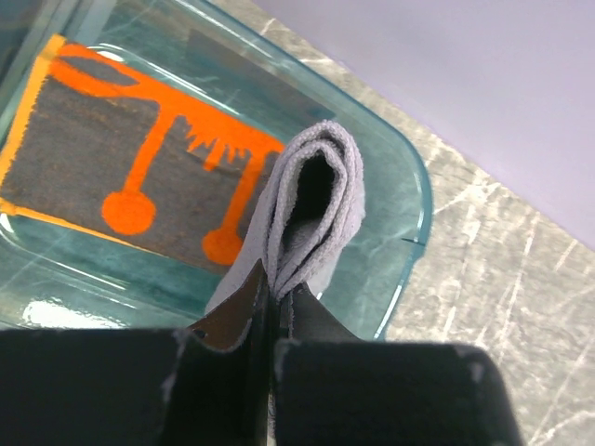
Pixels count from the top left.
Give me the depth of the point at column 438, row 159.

Approximately 0.42m

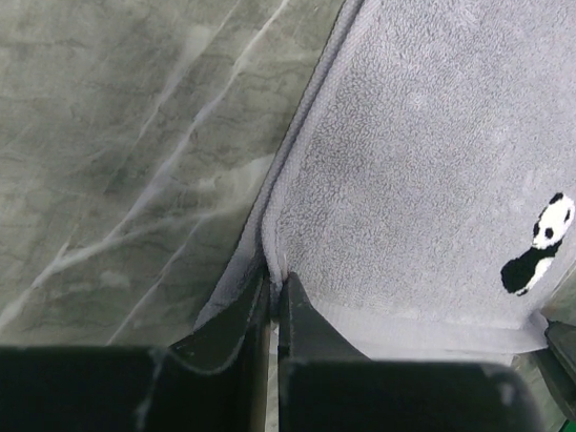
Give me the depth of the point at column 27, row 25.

Approximately 0.09m

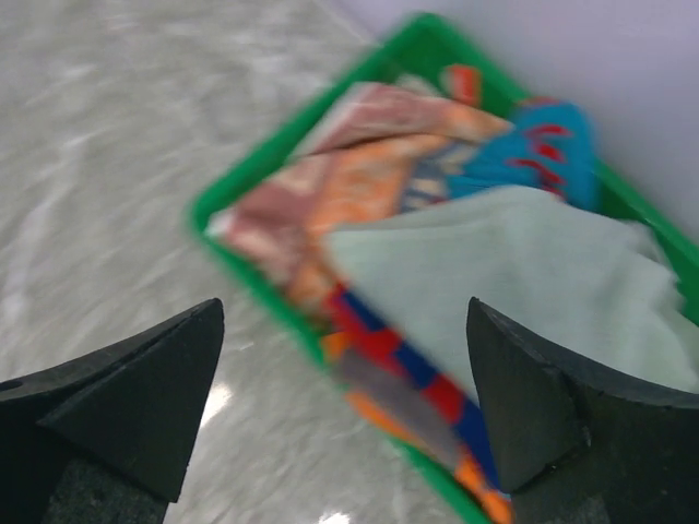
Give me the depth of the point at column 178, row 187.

Approximately 0.36m

